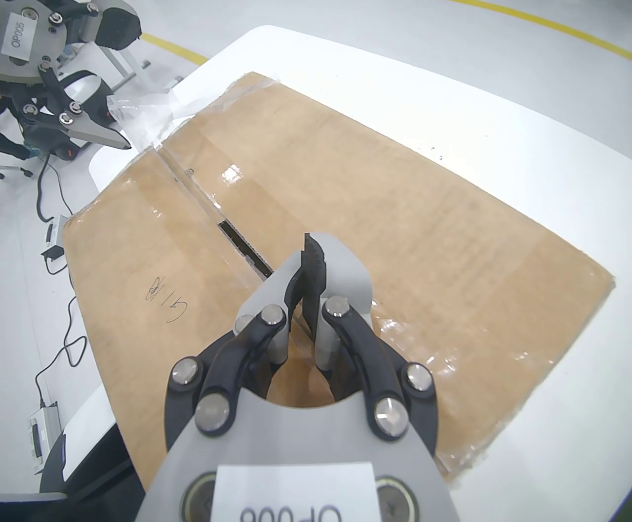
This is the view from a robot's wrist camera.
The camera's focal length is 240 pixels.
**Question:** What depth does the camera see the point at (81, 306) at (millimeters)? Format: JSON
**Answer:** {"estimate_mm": 167}

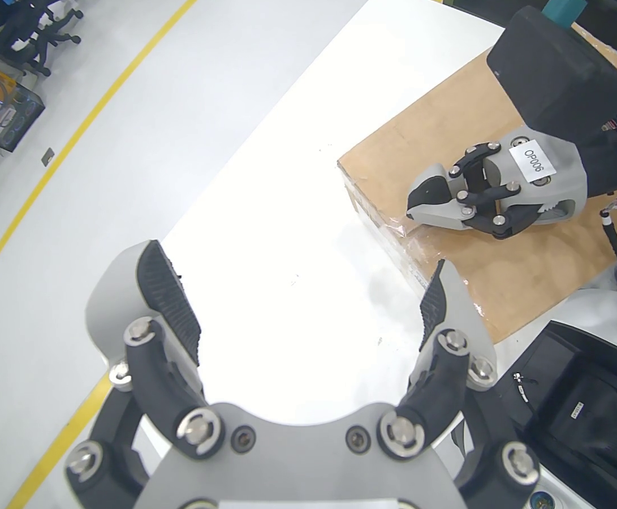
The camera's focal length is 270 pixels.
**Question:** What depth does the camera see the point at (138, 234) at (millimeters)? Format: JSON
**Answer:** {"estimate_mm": 1392}

